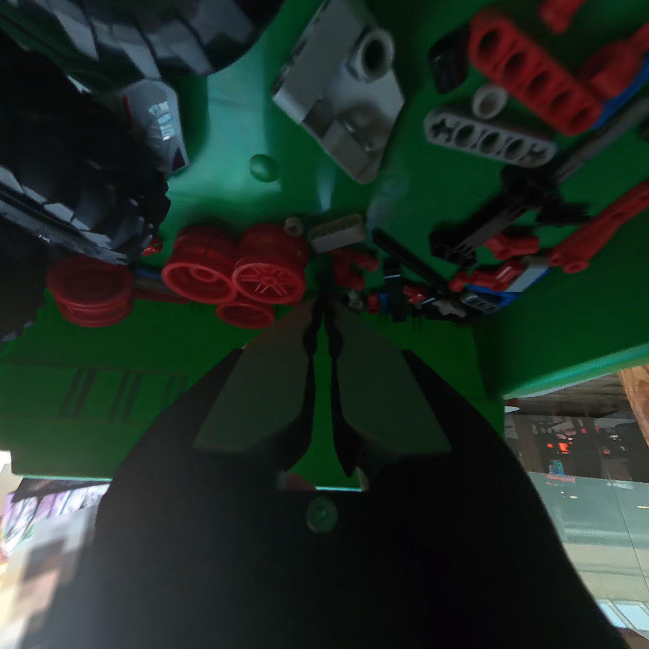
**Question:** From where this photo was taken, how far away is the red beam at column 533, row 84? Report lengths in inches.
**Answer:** ~2.6 inches

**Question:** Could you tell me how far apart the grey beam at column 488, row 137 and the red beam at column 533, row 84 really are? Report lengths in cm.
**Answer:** ~1.5 centimeters

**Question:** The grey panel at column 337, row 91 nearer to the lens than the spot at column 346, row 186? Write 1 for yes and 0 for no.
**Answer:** 1

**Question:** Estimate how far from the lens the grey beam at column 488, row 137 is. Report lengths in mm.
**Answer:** ~79 millimeters

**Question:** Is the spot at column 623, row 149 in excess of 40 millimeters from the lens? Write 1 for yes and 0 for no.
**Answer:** 1

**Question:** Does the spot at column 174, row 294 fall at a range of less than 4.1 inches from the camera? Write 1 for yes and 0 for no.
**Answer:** 0

